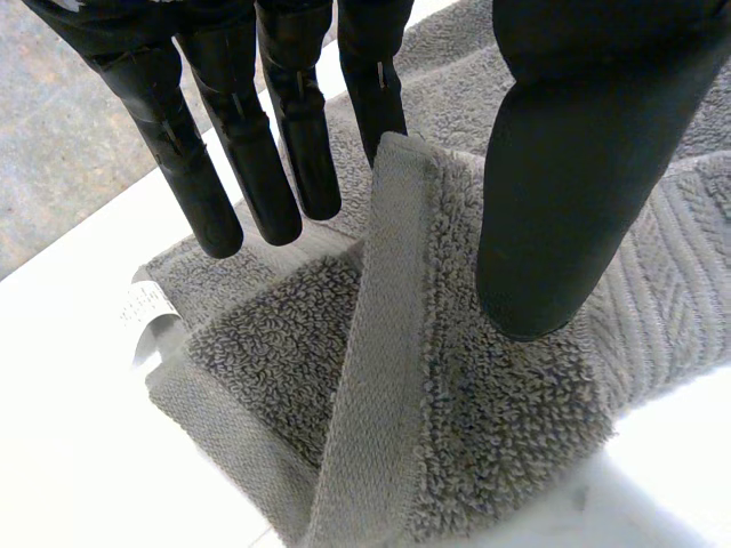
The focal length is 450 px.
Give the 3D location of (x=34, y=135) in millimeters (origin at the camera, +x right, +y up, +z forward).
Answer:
(-378, 162, 506)

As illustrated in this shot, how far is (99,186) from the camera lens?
556 millimetres

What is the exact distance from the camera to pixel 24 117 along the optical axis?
19.49 inches

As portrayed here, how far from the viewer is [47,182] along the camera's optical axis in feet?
1.731

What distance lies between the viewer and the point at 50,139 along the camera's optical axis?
514 millimetres

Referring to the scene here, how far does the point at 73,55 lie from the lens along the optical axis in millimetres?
496

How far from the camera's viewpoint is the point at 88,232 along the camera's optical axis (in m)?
0.526

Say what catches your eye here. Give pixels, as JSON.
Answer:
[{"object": "white label", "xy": [144, 309]}, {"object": "towel", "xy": [480, 399]}]

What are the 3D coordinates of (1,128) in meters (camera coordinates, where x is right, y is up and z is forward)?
(-0.402, 0.165, 0.490)

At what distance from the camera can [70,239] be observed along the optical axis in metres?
0.536

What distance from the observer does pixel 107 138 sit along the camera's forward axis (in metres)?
0.540

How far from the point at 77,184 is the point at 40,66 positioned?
13.0 centimetres
